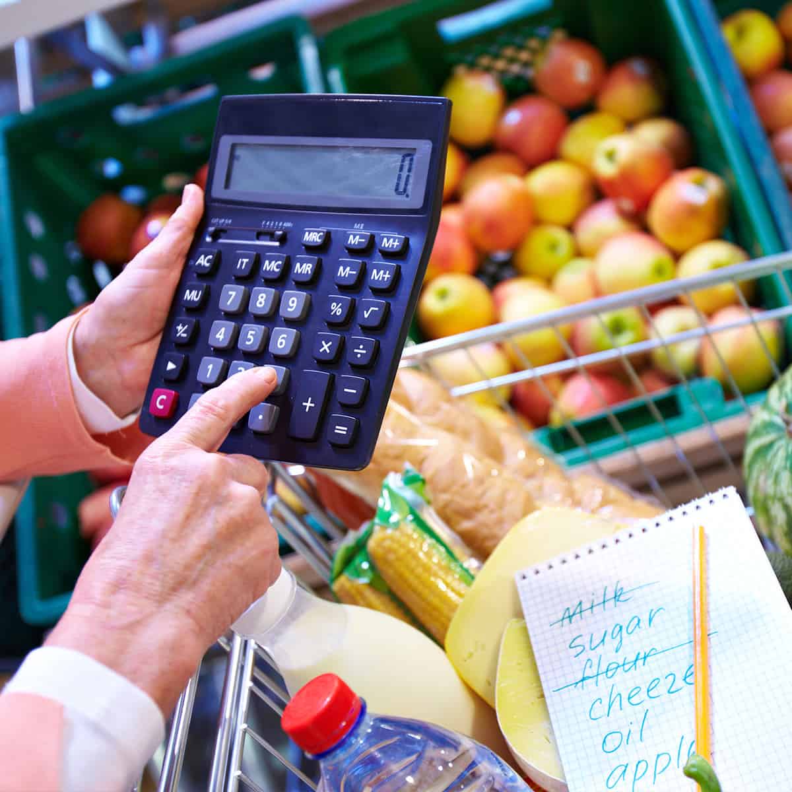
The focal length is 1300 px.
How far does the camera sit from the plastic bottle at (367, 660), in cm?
It's roughly 78.5 cm from the lens.
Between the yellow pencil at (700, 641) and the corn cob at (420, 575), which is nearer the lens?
Pretty sure it's the yellow pencil.
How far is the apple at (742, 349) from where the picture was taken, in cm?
Estimated at 121.3 cm.
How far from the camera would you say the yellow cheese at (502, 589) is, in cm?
79.6 cm from the camera.
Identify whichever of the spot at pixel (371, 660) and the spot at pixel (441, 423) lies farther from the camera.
The spot at pixel (441, 423), by depth.
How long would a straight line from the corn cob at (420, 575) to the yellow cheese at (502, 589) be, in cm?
Looks like 7.3 cm.
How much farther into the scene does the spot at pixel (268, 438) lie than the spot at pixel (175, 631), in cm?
I'd say 12.3 cm.
